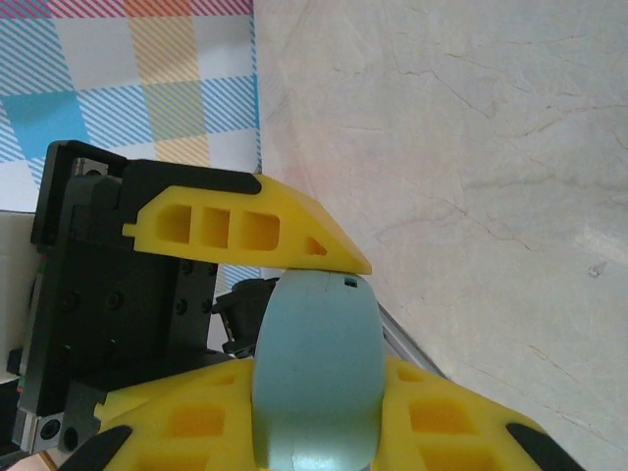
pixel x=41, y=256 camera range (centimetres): 12
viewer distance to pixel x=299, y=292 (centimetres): 9
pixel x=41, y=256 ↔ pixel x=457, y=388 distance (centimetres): 12
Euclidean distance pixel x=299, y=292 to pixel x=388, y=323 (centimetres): 34
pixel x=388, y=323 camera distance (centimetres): 41
